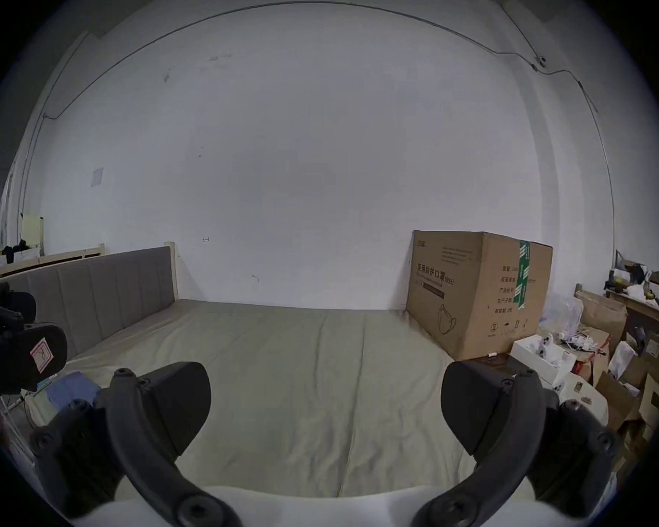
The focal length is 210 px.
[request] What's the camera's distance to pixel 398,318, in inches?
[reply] 43.1 in
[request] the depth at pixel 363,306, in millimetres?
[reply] 1234 mm
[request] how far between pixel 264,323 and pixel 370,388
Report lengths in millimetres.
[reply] 606 mm
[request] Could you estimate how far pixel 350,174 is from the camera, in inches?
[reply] 44.1 in
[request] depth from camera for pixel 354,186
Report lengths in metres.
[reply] 1.131 m
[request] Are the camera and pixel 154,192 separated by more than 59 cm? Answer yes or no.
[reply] yes
